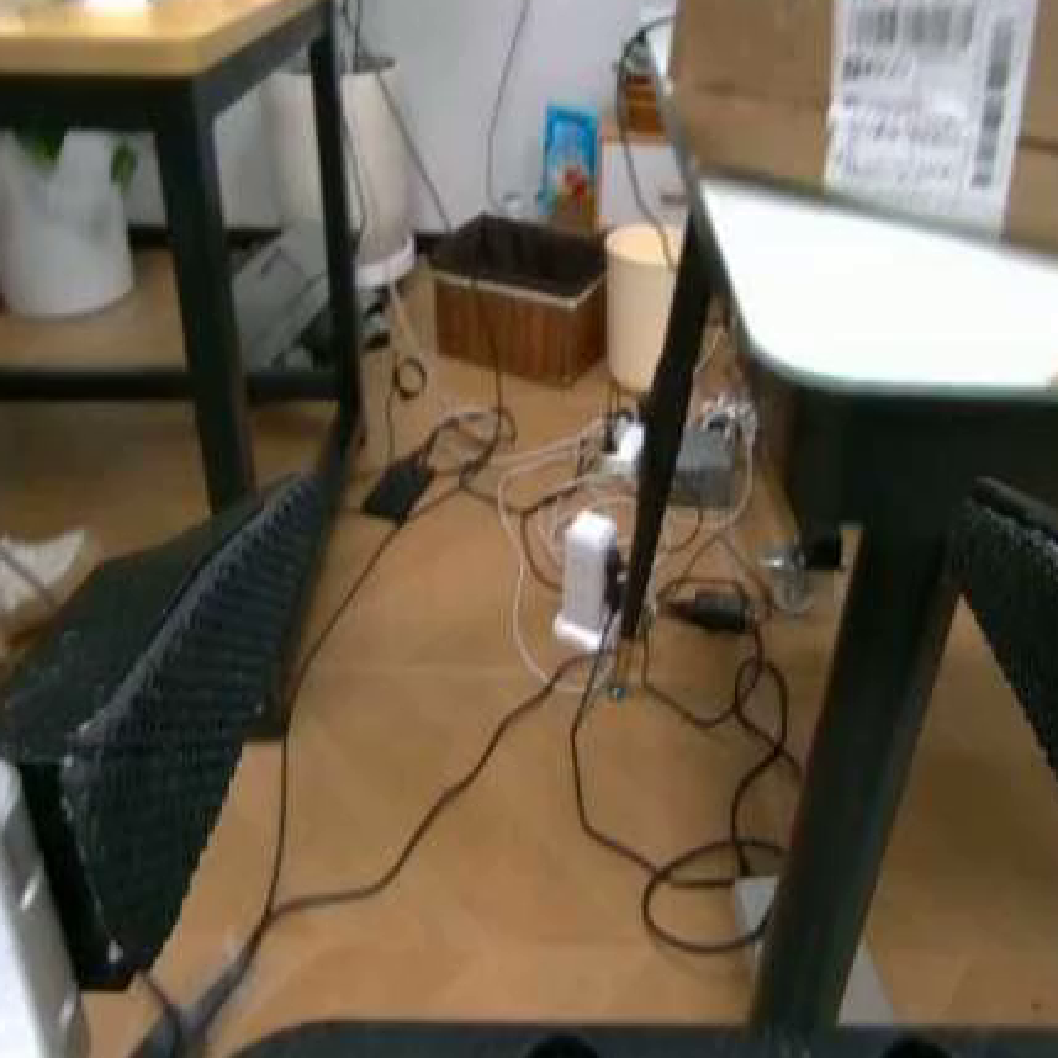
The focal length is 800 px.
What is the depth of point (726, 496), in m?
1.657
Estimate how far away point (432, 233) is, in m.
2.625
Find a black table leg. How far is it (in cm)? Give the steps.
Pixel: (903, 595)
Edge pixels: (807, 768), (900, 791)
Apparent size = √((900 - 807)² + (791 - 768)²) = 96 px
Actual size ≈ 4.3 cm
Distance = focal length · actual size / apparent size = 800 · 4.3 / 96 = 35.8 cm
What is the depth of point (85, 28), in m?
0.824
